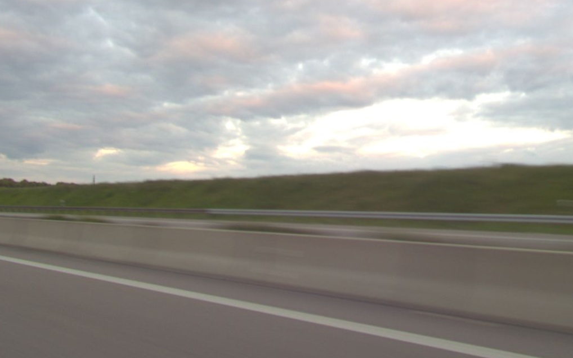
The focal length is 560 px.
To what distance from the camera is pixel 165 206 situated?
53554 millimetres

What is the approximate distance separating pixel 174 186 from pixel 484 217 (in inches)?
1418

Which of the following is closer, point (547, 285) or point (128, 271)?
point (547, 285)

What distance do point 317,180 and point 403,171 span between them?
741 cm

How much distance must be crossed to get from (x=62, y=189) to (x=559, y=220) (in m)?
66.9

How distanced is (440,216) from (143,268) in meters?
22.5

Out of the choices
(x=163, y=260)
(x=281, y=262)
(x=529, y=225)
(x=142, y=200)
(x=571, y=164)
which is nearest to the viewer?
(x=281, y=262)

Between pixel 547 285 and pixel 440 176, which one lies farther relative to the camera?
pixel 440 176

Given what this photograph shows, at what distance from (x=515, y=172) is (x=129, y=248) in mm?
26628

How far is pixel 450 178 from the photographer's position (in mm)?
34240

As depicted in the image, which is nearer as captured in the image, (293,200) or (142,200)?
(293,200)

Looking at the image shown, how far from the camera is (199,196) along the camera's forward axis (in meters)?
52.1

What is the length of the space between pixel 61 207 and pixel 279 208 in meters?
37.3

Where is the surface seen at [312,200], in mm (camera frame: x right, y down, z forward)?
(1930, 1521, 40750)

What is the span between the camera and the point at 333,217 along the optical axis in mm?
32066

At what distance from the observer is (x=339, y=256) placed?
8094 mm

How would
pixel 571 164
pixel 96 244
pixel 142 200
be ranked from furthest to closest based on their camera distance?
pixel 142 200, pixel 571 164, pixel 96 244

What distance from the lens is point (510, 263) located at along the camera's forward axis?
20.2 ft

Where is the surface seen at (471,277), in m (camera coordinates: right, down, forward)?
(2.21, 1.14, 6.49)

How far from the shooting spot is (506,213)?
94.7ft

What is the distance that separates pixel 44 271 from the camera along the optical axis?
1221 cm

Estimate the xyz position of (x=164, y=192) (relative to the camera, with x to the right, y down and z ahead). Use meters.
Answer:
(-12.05, 1.35, 57.31)

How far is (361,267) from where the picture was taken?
304 inches
